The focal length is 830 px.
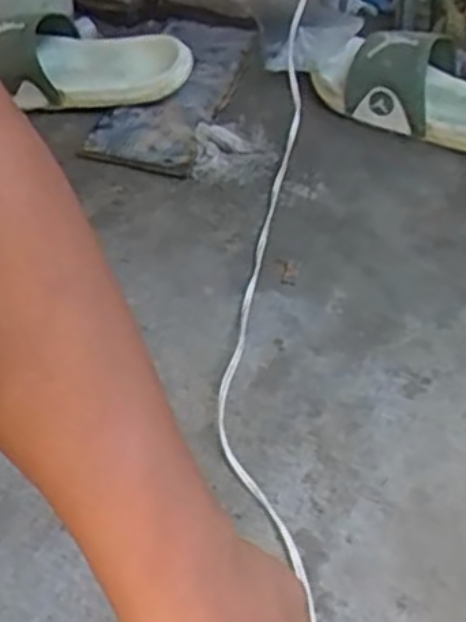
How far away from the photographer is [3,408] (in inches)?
12.11

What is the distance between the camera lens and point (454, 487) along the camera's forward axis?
59.9cm

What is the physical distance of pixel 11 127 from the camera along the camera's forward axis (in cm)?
30.1

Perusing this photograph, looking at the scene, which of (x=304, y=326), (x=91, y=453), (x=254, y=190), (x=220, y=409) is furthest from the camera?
(x=254, y=190)

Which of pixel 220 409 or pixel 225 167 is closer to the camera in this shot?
pixel 220 409

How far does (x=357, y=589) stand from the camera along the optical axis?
1.768 feet

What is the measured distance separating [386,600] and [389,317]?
0.853 ft

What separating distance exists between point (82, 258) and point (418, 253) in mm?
524

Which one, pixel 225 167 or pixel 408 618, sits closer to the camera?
pixel 408 618

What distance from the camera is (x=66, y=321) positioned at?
1.000ft

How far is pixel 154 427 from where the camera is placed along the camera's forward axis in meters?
0.318

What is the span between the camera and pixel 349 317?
0.712m

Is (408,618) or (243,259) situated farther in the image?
(243,259)

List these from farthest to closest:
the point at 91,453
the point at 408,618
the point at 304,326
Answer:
the point at 304,326 → the point at 408,618 → the point at 91,453

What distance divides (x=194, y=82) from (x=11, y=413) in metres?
0.725

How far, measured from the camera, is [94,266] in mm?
319

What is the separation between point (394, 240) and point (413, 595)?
1.176ft

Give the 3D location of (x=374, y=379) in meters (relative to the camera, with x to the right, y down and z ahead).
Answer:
(0.112, 0.055, 0.664)

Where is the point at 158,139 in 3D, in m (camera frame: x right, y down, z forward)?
(-0.078, -0.177, 0.874)

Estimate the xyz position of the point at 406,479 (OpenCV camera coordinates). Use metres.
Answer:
(0.125, 0.122, 0.600)

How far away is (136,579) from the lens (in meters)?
0.313

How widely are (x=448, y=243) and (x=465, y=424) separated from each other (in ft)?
0.711

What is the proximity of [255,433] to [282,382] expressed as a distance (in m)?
0.055
